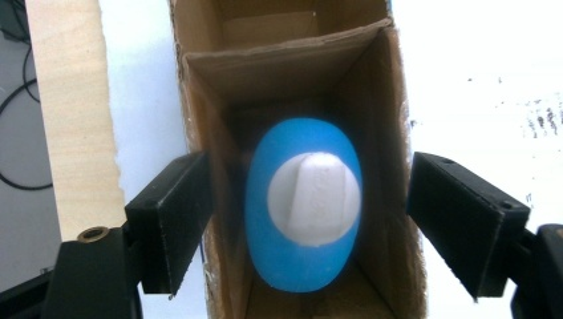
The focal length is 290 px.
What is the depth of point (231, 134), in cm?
23.7
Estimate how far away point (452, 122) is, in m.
0.297
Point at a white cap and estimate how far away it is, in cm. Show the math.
Location: (314, 189)
Edges: (281, 231), (346, 166)
Size in pixels = √((346 - 281)² + (231 - 166)²) = 92 px
Real size ≈ 3.1 cm
Depth = focal length · real size / size in pixels = 290 · 3.1 / 92 = 9.8 cm
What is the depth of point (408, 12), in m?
0.297
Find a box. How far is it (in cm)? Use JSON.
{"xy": [284, 59], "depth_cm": 14.4}
